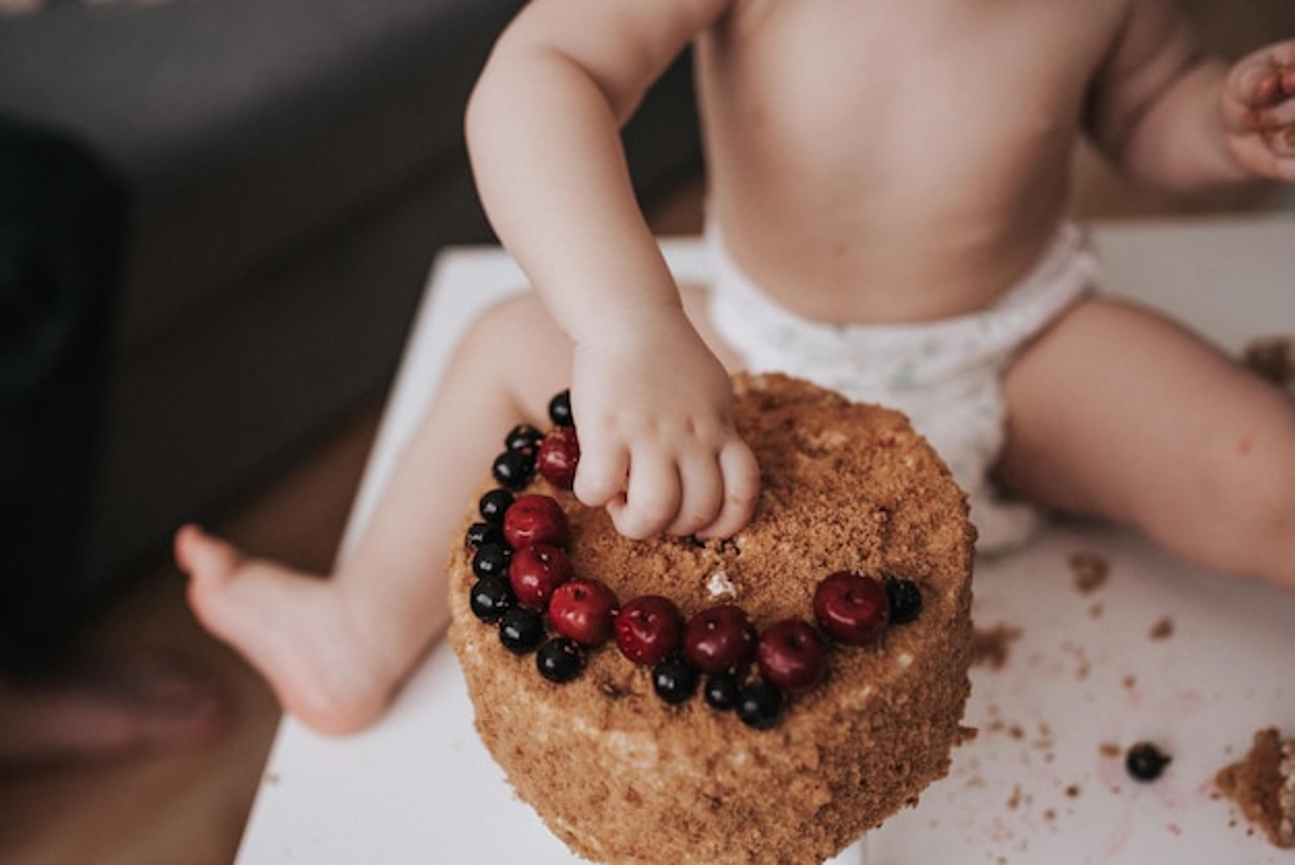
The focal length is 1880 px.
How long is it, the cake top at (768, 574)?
~155 mm

